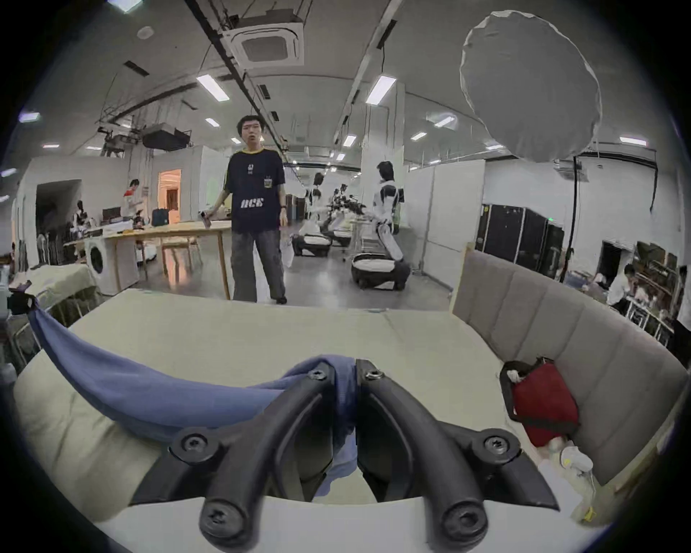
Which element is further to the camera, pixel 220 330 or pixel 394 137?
pixel 394 137

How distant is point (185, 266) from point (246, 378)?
3239 mm

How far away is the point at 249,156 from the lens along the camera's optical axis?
121.6 cm

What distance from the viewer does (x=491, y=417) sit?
36.6 cm

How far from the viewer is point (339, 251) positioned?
166.87 inches

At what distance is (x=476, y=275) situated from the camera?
0.80 metres

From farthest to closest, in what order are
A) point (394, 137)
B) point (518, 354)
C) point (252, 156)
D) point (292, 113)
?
1. point (292, 113)
2. point (394, 137)
3. point (252, 156)
4. point (518, 354)

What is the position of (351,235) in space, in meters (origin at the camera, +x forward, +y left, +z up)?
(4.539, -0.141, 0.940)

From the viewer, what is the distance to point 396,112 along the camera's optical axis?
4.50 meters

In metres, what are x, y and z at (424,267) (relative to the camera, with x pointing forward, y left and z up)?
(3.079, -1.243, 0.153)

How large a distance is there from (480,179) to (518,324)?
6.934ft

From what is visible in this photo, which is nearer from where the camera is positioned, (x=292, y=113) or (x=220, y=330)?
(x=220, y=330)

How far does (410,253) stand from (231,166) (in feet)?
9.85

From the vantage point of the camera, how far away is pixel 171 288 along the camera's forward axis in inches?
74.92

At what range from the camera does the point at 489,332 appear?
67.4 centimetres

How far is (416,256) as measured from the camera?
3274 millimetres

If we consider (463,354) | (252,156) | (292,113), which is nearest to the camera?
(463,354)

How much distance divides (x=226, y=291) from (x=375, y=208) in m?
1.80

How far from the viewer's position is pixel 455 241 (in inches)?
94.63

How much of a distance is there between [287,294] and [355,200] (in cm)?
123.6

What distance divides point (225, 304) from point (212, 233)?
933 millimetres

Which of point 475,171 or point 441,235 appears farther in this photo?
point 441,235

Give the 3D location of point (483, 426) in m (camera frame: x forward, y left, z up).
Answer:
(0.347, -0.349, -0.377)
